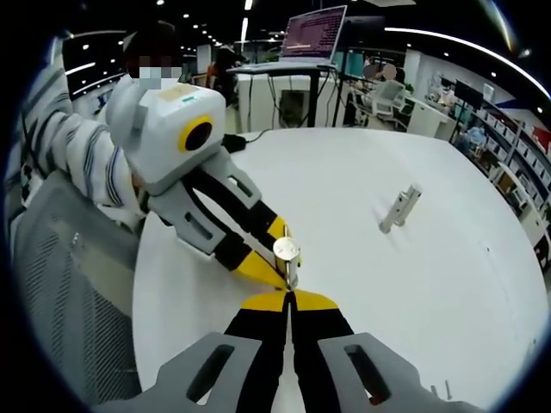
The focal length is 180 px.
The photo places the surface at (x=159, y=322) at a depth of 129 millimetres.
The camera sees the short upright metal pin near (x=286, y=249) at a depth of 128 millimetres.
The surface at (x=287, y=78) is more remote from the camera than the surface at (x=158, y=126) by 1421 millimetres.
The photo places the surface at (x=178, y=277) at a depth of 168 millimetres.
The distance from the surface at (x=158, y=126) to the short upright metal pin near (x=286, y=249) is 113 millimetres.
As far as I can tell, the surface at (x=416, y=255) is 193 millimetres from the camera.
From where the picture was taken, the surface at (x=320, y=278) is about 178 millimetres away.
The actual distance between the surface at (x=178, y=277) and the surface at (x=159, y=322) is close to 58 millimetres.
